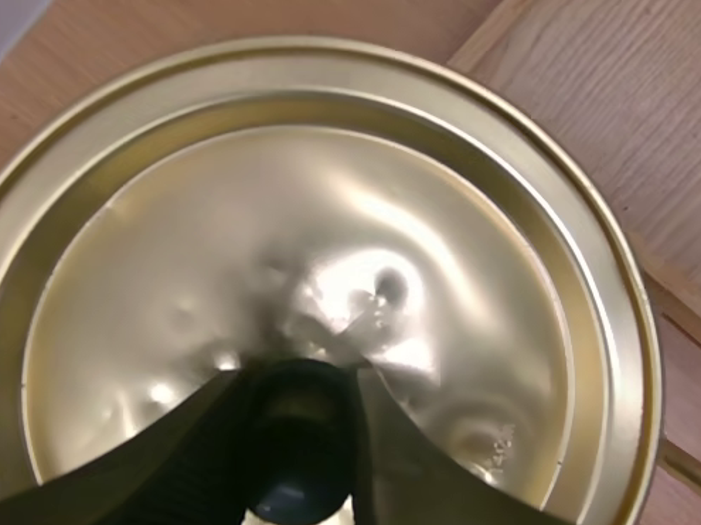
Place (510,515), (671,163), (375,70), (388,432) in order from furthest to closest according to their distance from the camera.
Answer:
(671,163)
(375,70)
(388,432)
(510,515)

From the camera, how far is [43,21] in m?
0.229

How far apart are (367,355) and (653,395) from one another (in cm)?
7.0

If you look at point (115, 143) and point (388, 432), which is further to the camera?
point (115, 143)

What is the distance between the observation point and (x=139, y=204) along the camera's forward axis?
0.440 feet

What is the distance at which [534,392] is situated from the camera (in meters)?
0.138

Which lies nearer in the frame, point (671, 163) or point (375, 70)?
point (375, 70)

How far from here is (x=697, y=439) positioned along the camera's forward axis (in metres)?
0.221

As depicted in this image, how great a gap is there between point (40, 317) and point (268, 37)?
87 millimetres

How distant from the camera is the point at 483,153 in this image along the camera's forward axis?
5.06 inches

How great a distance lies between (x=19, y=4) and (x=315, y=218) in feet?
0.600

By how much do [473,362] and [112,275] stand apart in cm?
9.2

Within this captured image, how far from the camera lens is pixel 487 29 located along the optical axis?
200 millimetres

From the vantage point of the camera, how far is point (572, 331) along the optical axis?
137 millimetres

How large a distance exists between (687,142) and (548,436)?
0.470 ft

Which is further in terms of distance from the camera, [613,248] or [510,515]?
[613,248]

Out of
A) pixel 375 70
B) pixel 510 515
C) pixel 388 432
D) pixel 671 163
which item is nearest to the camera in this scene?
pixel 510 515

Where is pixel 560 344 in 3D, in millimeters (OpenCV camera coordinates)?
(53, 21, 137)

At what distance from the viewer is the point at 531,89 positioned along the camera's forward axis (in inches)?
8.43

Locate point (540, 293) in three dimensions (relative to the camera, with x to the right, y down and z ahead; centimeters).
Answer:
(4.7, 0.8, 13.6)

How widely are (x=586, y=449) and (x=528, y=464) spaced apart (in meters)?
0.015

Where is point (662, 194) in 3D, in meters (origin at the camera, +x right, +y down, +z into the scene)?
(0.123, -0.027, 0.213)

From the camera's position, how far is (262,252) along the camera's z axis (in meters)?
0.136
